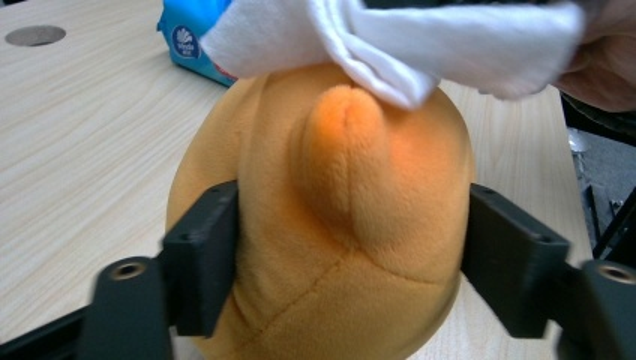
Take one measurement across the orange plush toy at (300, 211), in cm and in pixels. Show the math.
Physical size ≈ 8.9 cm
Edges: (167, 211), (467, 211)
Size in pixels = 467 - 167 = 300 px
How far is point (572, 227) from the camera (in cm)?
22.9
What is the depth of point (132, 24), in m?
0.363
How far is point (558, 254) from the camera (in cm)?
6.7
